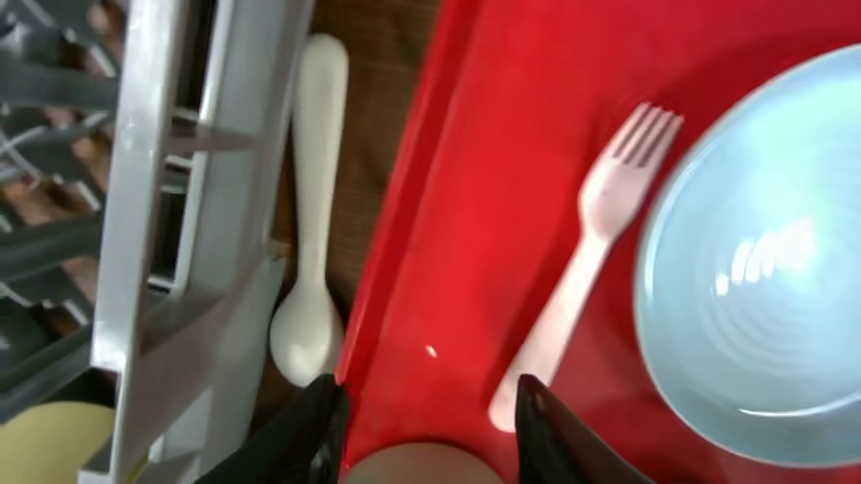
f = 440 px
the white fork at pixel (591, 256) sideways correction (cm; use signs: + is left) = -7.1
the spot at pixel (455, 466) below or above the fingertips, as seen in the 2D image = below
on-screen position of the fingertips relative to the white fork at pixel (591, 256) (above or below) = below
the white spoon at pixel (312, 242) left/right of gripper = left
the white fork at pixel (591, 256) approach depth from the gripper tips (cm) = 9.9
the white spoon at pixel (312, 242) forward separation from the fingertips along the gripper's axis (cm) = 10.3
